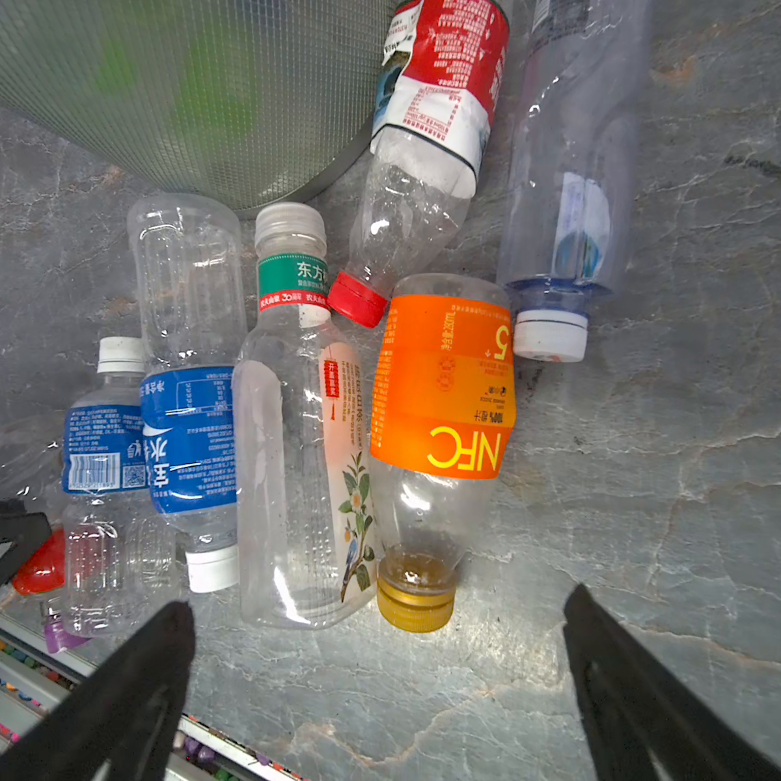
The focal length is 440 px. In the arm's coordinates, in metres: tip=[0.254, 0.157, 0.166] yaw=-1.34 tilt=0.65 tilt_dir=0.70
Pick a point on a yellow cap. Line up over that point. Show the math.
Yellow cap: at (413, 611)
Going straight down, the gripper lands at: (456, 515)
Offset right in the picture ≈ -0.021 m
Offset up in the picture ≈ -0.043 m
Picture right, in the arm's axes = (cos(yaw), sin(yaw)) = (cos(-1.34), sin(-1.34)) = (0.229, -0.973)
Picture up, in the arm's axes = (-sin(yaw), cos(yaw)) = (0.973, 0.229)
Move = offset right × picture right + offset up × picture up = -0.021 × (0.229, -0.973) + (-0.043) × (0.973, 0.229) = (-0.047, 0.011) m
Goal = tip + move = (0.254, 0.157) + (-0.047, 0.011) = (0.207, 0.168) m
Distance to move = √((-0.047)² + 0.011²) = 0.048 m
Lined up already (within 0.02 m)? 0.048 ≥ 0.02, so no
